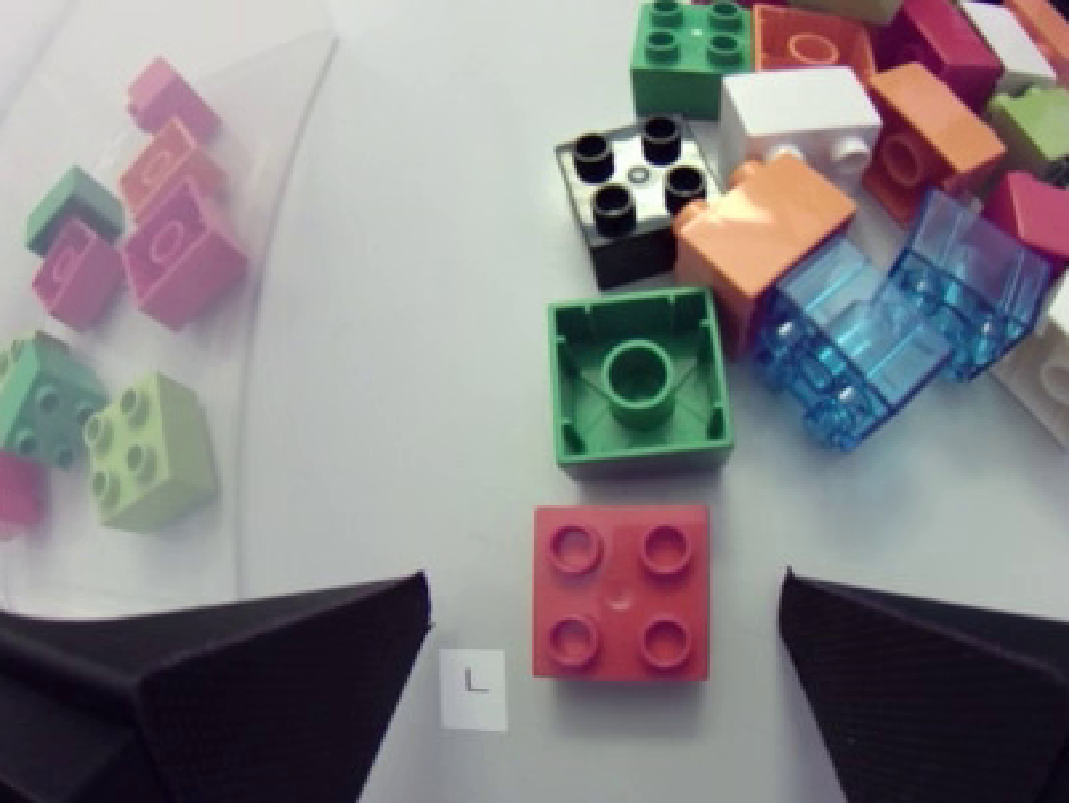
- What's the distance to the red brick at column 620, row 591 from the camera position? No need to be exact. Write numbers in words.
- Four inches.
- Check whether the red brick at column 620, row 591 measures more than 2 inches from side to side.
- Nope.
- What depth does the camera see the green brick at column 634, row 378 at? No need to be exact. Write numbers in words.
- Five inches.
